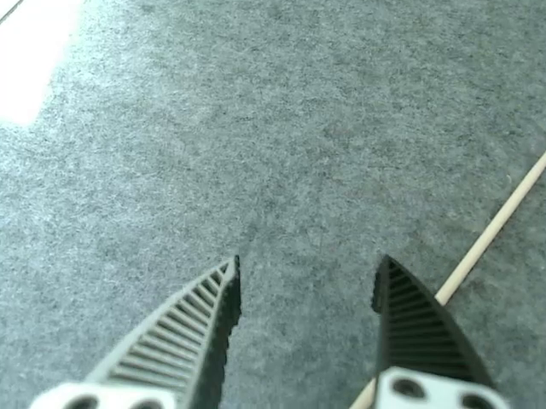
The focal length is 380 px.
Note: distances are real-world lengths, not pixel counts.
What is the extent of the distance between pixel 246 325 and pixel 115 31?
222 millimetres

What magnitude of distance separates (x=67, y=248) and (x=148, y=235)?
1.64 inches

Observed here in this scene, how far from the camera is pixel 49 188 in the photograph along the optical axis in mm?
217

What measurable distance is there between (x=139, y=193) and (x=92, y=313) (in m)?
0.067

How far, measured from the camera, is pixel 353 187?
22.0 centimetres

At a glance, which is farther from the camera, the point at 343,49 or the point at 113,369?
the point at 343,49

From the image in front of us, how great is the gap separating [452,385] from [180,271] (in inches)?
5.79

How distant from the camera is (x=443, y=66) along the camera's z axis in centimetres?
26.3

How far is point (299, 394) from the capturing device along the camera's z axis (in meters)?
0.174

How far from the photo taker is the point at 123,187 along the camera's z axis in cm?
21.8

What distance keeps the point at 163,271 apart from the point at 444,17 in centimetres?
26.5

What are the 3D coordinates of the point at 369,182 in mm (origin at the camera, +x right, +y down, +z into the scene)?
(57, -13, 222)

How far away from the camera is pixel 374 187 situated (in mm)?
221

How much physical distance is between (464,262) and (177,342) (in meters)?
0.165

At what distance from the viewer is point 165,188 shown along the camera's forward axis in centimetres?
21.8

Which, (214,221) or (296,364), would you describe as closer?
(296,364)

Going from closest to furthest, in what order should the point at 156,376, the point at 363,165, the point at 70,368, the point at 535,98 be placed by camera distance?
the point at 156,376
the point at 70,368
the point at 363,165
the point at 535,98

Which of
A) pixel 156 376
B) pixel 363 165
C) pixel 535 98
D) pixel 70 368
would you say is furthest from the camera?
pixel 535 98

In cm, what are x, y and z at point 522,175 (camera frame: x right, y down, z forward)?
(14.7, -1.8, 22.7)

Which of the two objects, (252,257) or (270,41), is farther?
(270,41)

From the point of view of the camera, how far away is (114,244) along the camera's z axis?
0.204m

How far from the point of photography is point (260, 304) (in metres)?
0.191

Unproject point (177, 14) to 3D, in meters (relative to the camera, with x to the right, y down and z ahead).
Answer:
(-0.069, -0.139, 0.281)
